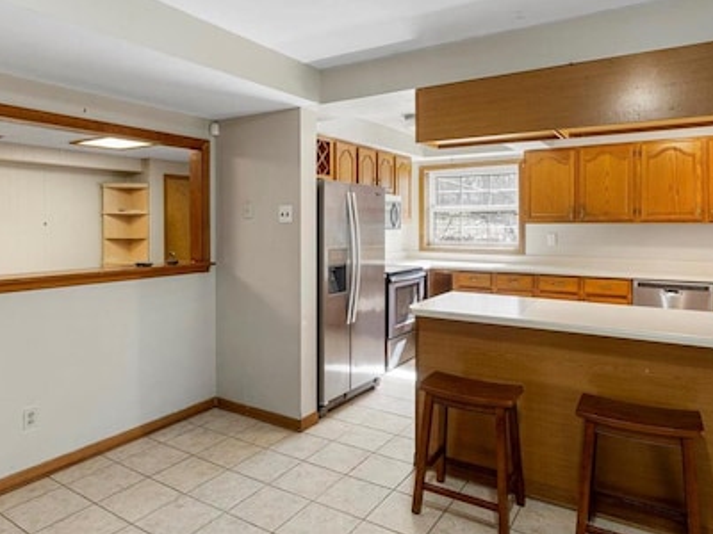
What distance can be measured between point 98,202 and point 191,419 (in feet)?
9.39

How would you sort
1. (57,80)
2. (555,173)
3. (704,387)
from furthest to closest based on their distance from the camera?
(555,173) → (57,80) → (704,387)

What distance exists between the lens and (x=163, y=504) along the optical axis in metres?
2.62

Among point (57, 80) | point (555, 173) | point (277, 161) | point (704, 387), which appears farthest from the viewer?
point (555, 173)

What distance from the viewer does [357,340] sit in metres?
4.05

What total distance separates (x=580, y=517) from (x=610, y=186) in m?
3.30

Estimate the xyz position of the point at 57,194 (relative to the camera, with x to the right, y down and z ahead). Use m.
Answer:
(-3.03, -0.74, 4.90)

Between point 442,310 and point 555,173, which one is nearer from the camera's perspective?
point 442,310

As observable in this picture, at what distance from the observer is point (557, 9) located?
2.36 meters

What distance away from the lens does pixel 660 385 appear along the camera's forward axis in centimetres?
231

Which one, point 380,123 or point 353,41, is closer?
point 353,41

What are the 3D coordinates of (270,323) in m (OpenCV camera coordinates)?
(-0.63, 0.40, 3.58)

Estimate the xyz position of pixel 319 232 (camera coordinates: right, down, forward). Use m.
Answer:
(-0.27, -0.27, 3.64)

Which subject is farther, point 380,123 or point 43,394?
point 380,123

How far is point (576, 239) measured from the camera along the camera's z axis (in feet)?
16.4

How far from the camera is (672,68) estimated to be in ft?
7.22

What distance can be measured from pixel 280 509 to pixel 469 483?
105 cm

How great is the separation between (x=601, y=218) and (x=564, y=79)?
2.50 m

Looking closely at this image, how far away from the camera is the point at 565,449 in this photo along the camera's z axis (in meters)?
2.56

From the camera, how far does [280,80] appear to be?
298 centimetres

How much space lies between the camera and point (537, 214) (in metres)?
4.93

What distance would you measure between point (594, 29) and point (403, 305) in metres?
2.96

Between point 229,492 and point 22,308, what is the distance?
5.04 feet
